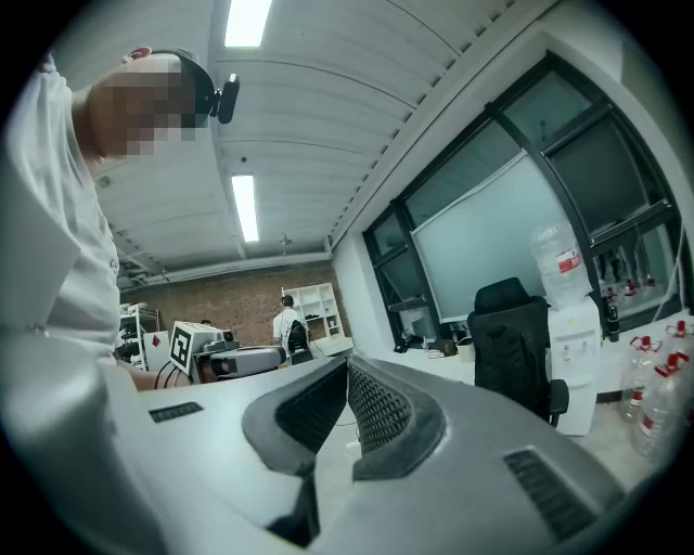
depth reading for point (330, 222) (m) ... 3.0
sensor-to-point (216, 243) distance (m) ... 2.3
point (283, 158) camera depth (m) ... 1.5
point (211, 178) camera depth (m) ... 1.2
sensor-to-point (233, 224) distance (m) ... 1.9
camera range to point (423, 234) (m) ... 2.0
